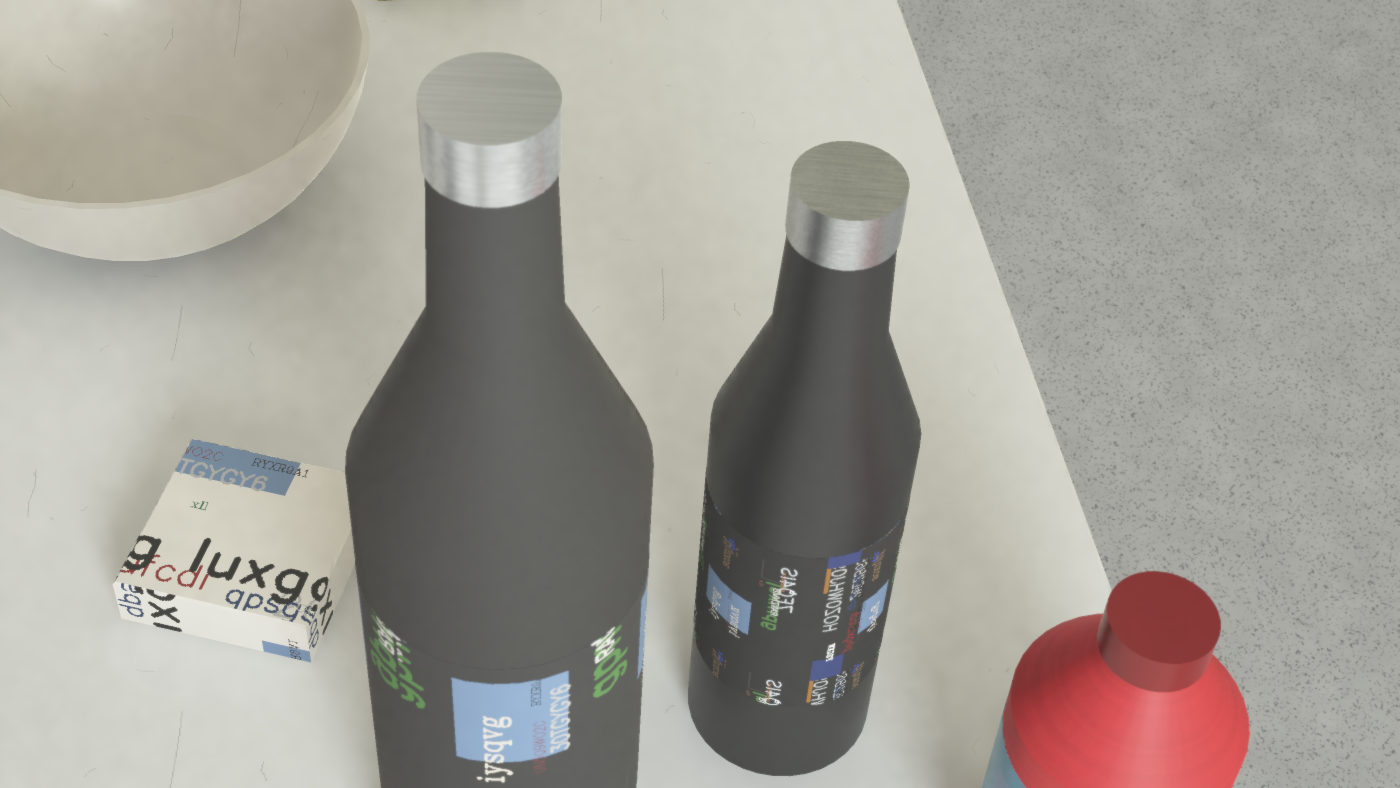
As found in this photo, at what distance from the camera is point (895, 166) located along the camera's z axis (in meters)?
0.53

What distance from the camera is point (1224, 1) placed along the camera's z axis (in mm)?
2524

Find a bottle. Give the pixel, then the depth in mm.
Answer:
[1125, 698], 554 mm

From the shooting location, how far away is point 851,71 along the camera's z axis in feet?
3.02

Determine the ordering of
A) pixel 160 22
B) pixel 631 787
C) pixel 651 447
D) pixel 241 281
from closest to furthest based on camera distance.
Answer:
1. pixel 651 447
2. pixel 631 787
3. pixel 241 281
4. pixel 160 22

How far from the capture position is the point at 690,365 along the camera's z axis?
797mm

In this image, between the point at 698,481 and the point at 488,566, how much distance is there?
10.72 inches

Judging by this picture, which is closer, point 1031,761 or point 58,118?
point 1031,761

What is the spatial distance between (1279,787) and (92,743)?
1.32 metres

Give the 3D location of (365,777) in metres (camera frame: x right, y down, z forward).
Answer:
(-0.107, 0.122, 0.669)

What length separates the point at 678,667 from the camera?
0.70 m

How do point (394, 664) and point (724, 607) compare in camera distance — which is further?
point (724, 607)

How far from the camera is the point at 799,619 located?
0.61 metres

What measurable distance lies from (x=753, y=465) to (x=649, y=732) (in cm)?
14.6

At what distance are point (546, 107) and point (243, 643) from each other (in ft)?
1.06

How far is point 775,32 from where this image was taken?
3.072ft

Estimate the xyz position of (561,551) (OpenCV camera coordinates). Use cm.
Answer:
(-3.3, 3.7, 49.4)

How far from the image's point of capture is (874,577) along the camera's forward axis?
612 mm
